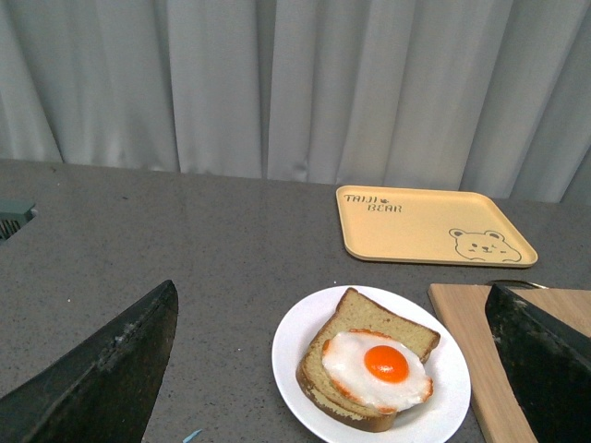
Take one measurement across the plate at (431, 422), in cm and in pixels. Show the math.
True size ≈ 19.8 cm
Edge pixels: (272, 364), (465, 364)
Size in the image = 465 - 272 = 193 px
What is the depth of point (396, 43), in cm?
60.7
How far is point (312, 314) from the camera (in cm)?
42.1
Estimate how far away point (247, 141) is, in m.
0.732
